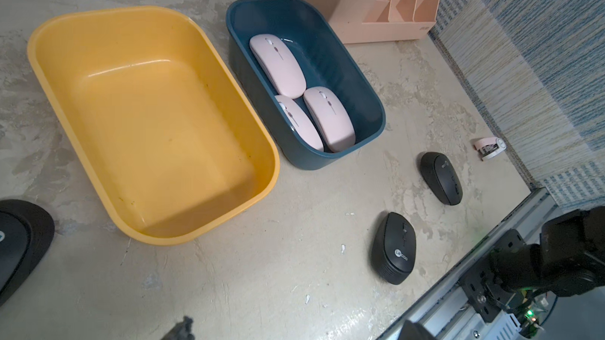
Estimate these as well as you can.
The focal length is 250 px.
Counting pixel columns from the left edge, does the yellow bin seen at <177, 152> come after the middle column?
No.

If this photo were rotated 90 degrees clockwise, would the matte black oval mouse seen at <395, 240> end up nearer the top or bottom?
Bottom.

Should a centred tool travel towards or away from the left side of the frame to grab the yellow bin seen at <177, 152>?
Towards.

